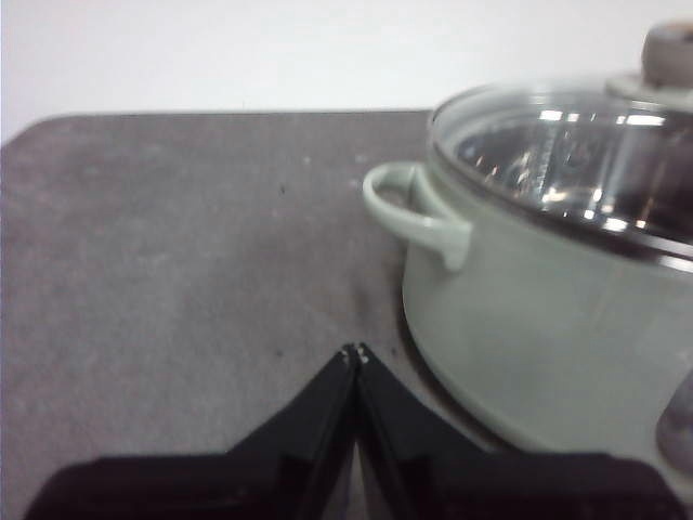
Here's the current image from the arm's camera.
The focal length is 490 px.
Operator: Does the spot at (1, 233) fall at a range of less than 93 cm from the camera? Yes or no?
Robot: Yes.
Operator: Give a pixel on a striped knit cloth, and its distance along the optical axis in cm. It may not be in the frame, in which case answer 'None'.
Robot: None
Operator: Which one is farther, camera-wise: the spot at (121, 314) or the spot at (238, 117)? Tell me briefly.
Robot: The spot at (238, 117) is more distant.
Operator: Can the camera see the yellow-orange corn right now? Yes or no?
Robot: No.
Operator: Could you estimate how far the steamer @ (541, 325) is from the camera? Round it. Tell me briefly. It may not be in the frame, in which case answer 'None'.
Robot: I'd say 20 cm.
